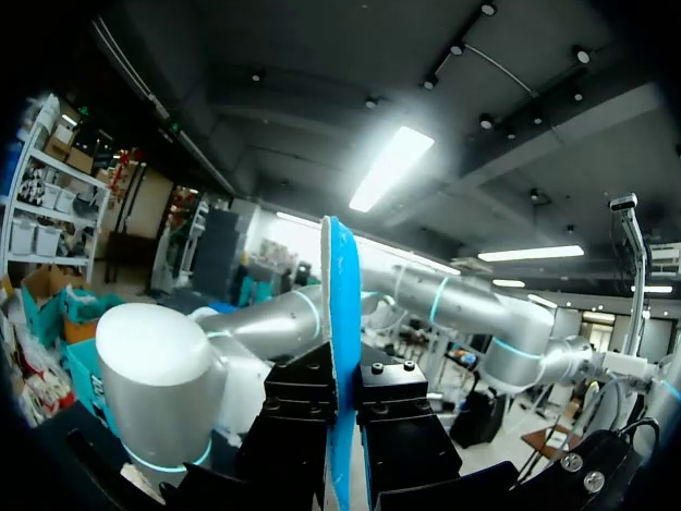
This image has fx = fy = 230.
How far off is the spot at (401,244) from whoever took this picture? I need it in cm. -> 476
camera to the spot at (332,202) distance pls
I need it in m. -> 4.82
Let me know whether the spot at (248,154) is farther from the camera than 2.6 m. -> Yes.
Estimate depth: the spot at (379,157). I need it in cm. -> 195
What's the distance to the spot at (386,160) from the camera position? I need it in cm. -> 195
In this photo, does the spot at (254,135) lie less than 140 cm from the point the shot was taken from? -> No.
